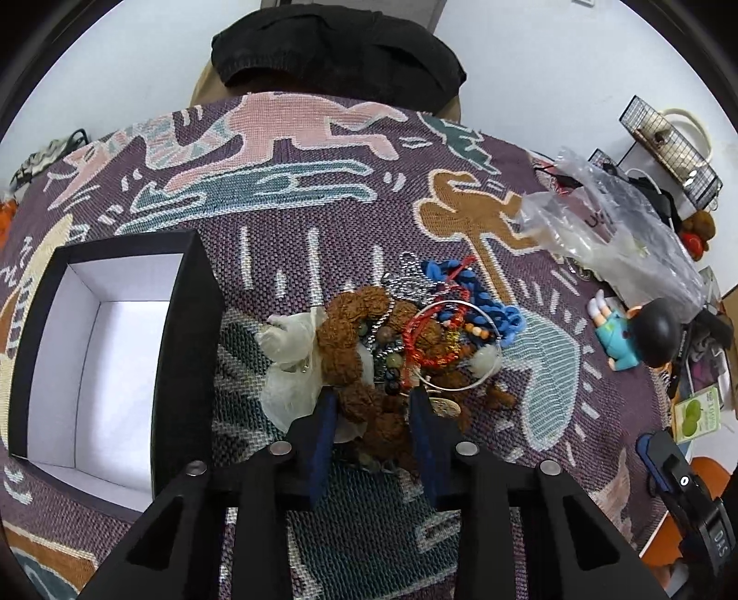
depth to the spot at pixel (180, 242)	4 inches
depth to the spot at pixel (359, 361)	5 inches
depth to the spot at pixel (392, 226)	8 inches
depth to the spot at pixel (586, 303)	9 inches
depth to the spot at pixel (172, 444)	3 inches
